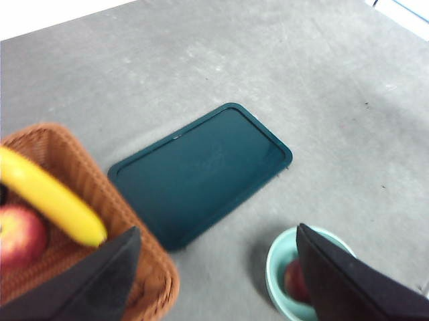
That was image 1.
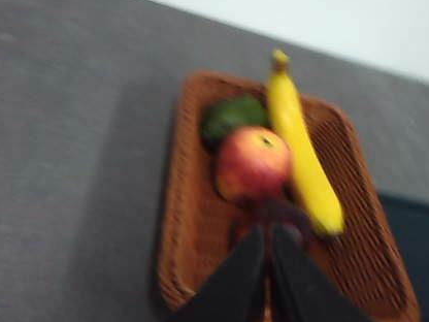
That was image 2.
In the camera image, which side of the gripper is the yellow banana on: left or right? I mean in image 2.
right
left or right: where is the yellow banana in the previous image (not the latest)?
left
